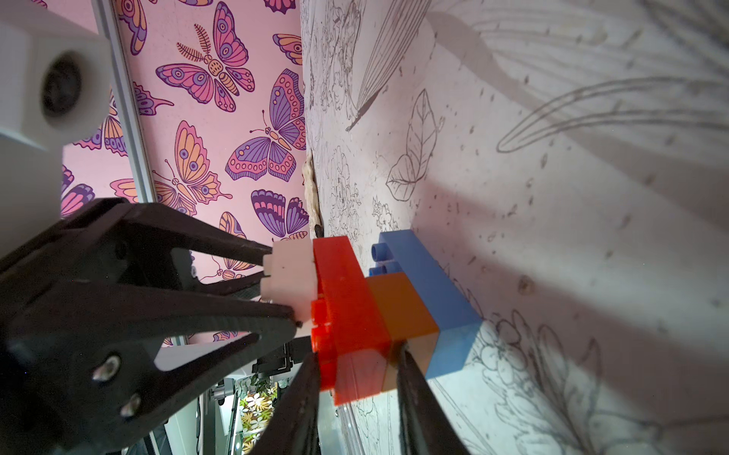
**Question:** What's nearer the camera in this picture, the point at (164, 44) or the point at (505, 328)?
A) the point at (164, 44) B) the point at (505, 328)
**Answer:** B

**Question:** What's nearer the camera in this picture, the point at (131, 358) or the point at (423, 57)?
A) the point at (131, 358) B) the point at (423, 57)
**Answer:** A

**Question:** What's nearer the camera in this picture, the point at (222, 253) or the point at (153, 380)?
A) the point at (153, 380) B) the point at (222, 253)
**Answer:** A

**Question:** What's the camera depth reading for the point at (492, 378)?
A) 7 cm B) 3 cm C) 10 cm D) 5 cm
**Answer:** C

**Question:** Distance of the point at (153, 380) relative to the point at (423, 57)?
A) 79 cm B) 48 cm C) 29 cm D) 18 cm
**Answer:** D

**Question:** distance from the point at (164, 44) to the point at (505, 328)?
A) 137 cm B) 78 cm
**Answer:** B

